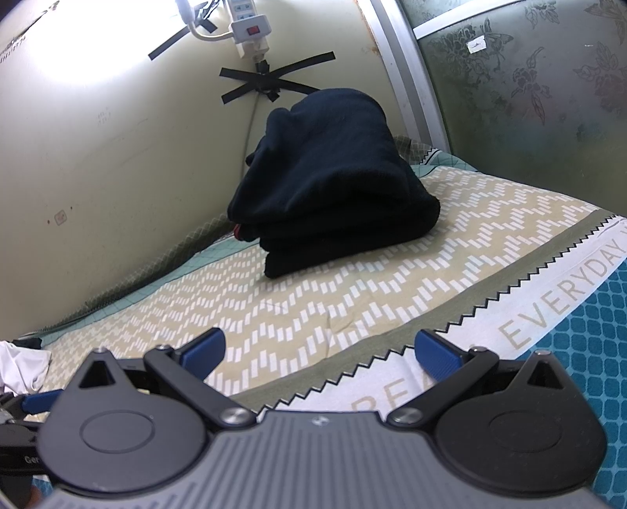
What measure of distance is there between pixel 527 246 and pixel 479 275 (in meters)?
0.053

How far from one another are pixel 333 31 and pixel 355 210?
469 mm

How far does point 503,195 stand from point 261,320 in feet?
0.913

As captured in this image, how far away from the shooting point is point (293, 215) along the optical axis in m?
0.268

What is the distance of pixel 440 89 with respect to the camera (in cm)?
42.8

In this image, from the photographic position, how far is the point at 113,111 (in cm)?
39.7

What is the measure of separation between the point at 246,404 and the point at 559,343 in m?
0.179

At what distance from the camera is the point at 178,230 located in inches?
20.37

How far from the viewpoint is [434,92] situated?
44.4 cm

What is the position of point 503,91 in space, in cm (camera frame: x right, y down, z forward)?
(25.8, -24.5, 30.3)

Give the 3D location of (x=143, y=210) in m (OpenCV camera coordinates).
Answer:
(-0.350, -0.100, 0.484)

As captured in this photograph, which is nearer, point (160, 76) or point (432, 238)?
point (432, 238)

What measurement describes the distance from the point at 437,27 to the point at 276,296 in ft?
1.570

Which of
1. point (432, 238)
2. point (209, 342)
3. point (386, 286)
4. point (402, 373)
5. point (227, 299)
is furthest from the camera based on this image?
point (227, 299)

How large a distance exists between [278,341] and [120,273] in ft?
1.631

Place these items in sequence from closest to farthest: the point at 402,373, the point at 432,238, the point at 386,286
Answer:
the point at 402,373 < the point at 386,286 < the point at 432,238

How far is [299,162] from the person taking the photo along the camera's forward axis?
0.303m

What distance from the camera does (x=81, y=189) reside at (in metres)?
0.425

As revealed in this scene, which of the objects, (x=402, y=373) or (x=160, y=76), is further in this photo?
(x=160, y=76)

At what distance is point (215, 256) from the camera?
1.421ft

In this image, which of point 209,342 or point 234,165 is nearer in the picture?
point 209,342

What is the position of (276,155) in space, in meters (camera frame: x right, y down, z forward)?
(-0.052, -0.117, 0.303)

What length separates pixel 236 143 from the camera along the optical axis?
0.495 metres
